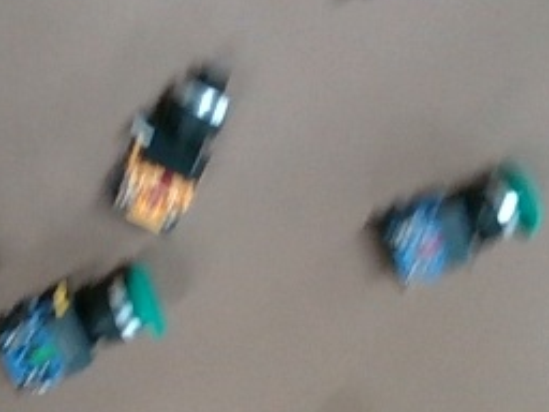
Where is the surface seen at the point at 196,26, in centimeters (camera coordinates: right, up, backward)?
(-3.7, 8.4, -38.5)

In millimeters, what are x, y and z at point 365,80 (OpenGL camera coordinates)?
(45, 63, -422)

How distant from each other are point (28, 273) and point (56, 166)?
0.058 m

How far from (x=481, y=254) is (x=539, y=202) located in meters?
0.042

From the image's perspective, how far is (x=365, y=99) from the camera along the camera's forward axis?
1.395ft

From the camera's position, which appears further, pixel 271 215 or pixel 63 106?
pixel 271 215

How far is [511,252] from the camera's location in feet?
1.601

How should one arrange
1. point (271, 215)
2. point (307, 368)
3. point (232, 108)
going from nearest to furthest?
point (232, 108)
point (271, 215)
point (307, 368)

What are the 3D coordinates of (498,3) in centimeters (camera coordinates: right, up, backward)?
(11.1, 10.2, -42.9)

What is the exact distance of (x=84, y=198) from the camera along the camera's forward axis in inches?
15.65

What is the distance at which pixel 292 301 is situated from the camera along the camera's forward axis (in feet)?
1.493

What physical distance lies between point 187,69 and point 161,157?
46 mm

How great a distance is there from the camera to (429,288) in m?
0.480

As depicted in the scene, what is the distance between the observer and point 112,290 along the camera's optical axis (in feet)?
1.300

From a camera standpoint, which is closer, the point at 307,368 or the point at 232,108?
the point at 232,108

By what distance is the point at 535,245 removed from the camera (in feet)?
1.612

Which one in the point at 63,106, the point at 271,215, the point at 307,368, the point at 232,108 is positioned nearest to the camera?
the point at 63,106

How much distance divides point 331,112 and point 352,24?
4.5 cm

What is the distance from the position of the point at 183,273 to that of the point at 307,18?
143 mm

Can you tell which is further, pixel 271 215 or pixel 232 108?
pixel 271 215

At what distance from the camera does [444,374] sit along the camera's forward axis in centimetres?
50.5

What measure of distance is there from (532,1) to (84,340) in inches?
11.06

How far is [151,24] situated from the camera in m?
0.378
